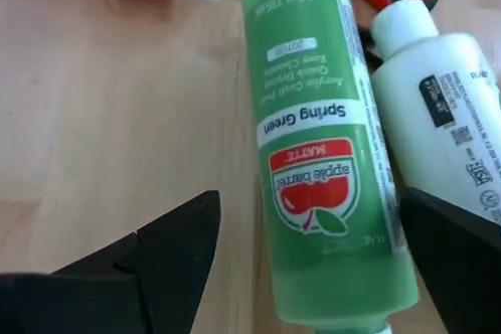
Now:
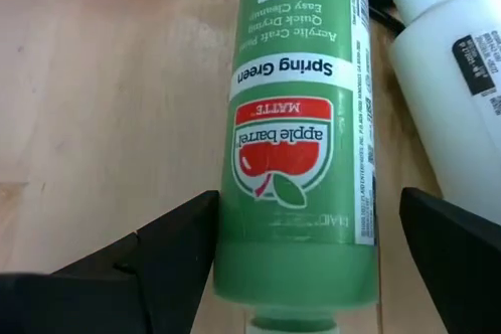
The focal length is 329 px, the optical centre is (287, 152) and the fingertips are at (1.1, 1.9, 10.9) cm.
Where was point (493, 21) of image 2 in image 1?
[454, 63]
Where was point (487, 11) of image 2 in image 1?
[449, 54]
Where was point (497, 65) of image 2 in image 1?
[456, 102]
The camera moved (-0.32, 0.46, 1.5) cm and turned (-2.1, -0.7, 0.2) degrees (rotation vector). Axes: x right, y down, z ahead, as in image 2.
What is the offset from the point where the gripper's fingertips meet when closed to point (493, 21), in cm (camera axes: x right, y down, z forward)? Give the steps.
Match in image 1: (454, 63)
Lens distortion: small
Without the rotation = (454, 63) rotated by (2.1, 0.7, -0.2) degrees = (461, 49)
Shift in x = 461 − 493 = -32 px
Pixels from centre = 461 − 287 = 174 px
Depth = (focal length × move right − pixels from centre × move ahead) / shift = (329 × (-0.32) − 174 × 1.5) / (-32) = (-105.28 − 261) / (-32) = -366.28 / (-32) = 11.4 cm
Right of the camera ≈ 7.3 cm
Down from the camera ≈ -4.6 cm
From the fingertips = (right, down, depth) − fingertips = (7.3, -4.6, 11.4) − (1.1, 1.9, 10.9) = (6.2, -6.5, 0.5) cm
Would the fingertips close on that exact spot? no
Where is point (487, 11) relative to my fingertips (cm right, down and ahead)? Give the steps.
Match in image 1: (449, 54)
Lens distortion: small
Without the rotation = (449, 54) rotated by (2.1, 0.7, -0.2) degrees = (456, 39)
Shift in x = 456 − 487 = -31 px
Pixels from centre = 456 − 287 = 169 px
Depth = (focal length × move right − pixels from centre × move ahead) / shift = (329 × (-0.32) − 169 × 1.5) / (-31) = (-105.28 − 253.5) / (-31) = -358.78 / (-31) = 11.6 cm
Right of the camera ≈ 7.2 cm
Down from the camera ≈ -5.0 cm
From the fingertips = (right, down, depth) − fingertips = (7.2, -5.0, 11.6) − (1.1, 1.9, 10.9) = (6.1, -6.9, 0.7) cm
Would the fingertips close on that exact spot? no
